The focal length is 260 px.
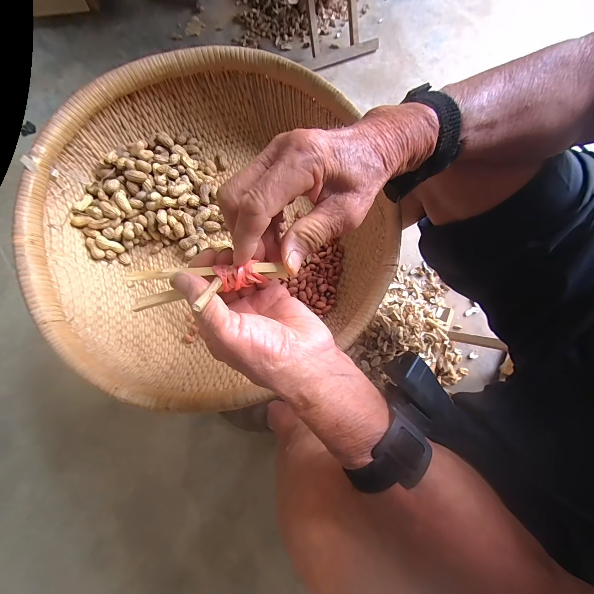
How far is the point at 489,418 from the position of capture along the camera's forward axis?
1.068 feet

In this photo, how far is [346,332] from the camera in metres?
0.30

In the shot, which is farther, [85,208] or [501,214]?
[85,208]

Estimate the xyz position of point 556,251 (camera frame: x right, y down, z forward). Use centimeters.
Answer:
(30.5, -5.4, 30.5)

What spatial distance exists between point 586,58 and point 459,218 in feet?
0.55

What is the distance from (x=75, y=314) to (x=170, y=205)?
0.20m

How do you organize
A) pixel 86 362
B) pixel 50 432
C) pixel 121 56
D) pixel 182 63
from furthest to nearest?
pixel 121 56 → pixel 50 432 → pixel 182 63 → pixel 86 362

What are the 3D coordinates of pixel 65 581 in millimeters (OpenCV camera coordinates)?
(-563, 693, 657)

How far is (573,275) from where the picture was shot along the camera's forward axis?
30.8 cm

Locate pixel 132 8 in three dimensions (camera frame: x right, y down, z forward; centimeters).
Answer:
(-60.2, -105.9, 96.2)

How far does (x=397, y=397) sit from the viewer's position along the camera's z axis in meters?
0.21

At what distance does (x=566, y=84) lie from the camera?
21.5 cm

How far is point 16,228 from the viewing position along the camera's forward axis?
1.074 feet

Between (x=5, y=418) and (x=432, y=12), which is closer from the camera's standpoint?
(x=5, y=418)

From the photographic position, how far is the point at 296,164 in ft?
0.54

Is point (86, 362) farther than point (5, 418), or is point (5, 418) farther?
point (5, 418)

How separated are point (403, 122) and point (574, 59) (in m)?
0.16

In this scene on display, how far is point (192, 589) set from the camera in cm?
65.2

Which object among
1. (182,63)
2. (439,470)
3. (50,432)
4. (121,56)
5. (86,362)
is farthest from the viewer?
(121,56)

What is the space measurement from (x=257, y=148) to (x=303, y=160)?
0.37m

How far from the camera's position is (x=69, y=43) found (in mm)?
960

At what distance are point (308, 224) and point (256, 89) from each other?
0.37 meters

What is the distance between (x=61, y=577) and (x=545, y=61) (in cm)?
125.3
